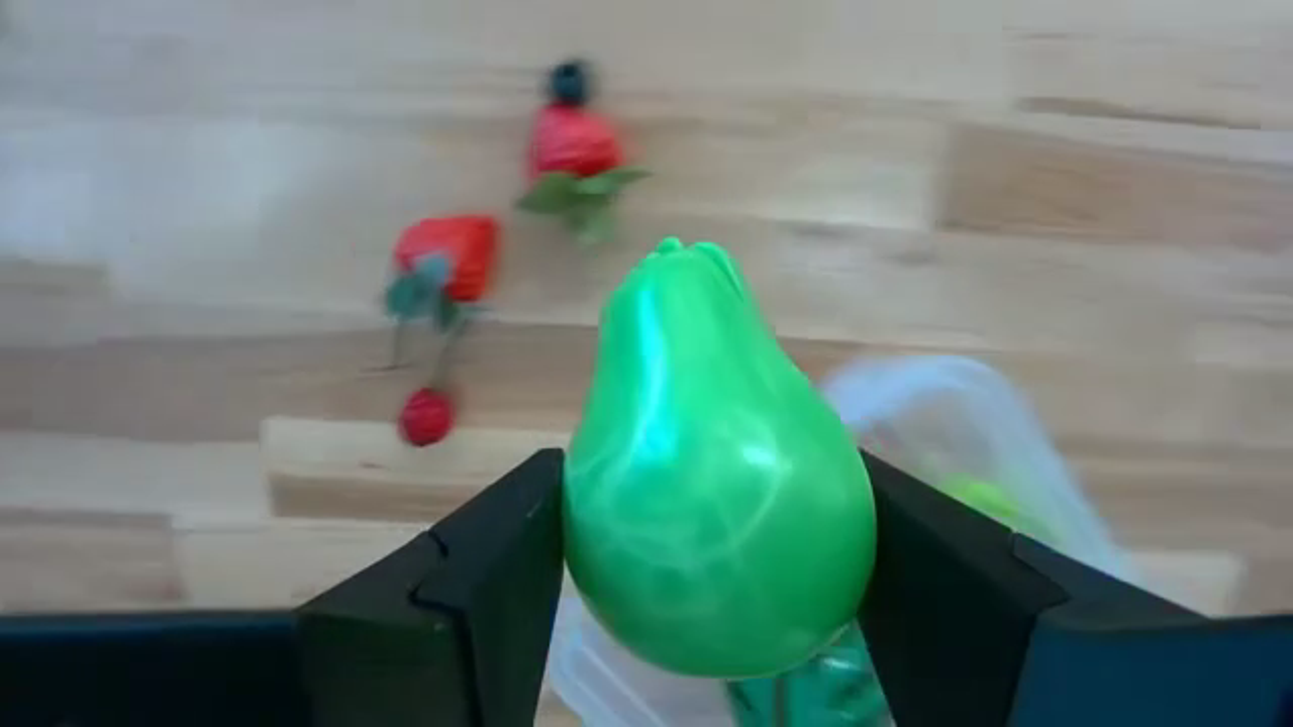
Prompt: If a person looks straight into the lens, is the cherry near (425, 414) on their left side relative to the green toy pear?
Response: no

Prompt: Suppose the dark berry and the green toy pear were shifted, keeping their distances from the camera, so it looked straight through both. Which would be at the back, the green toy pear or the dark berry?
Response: the dark berry

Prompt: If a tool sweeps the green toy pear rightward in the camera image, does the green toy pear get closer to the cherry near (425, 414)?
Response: no

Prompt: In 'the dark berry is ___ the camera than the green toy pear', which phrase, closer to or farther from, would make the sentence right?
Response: farther from

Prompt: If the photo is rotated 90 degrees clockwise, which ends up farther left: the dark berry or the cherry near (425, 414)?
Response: the cherry

